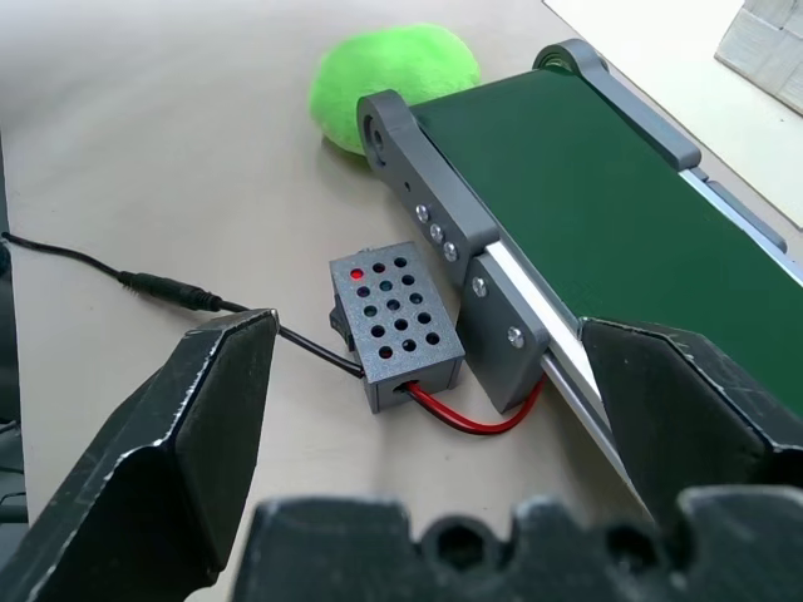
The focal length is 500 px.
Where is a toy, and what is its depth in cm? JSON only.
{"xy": [422, 62], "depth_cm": 26.5}
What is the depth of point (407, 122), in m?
0.209
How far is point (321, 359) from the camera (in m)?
0.221
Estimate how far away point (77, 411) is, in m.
0.204
